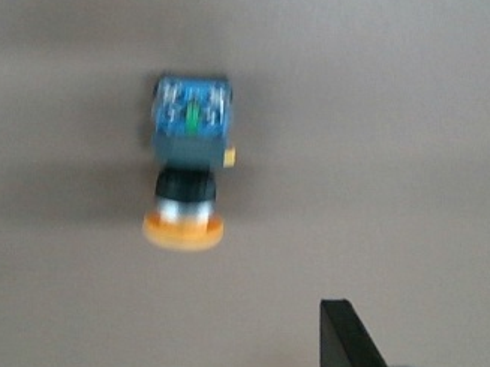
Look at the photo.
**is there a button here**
yes

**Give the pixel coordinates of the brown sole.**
no brown sole in view

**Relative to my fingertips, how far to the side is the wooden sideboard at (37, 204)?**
no wooden sideboard in this image

